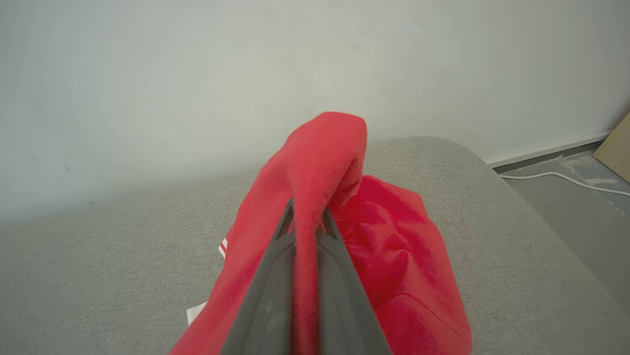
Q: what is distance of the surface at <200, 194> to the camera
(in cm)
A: Around 29.0 centimeters.
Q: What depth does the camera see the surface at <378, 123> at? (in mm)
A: Around 436 millimeters.
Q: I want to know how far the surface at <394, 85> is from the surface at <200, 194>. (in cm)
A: They're about 33.4 centimeters apart.
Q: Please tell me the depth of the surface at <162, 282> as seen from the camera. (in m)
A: Depth: 0.216 meters.
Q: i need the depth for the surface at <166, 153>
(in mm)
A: Estimated at 411 millimeters.
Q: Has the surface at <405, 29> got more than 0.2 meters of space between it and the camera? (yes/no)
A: Yes
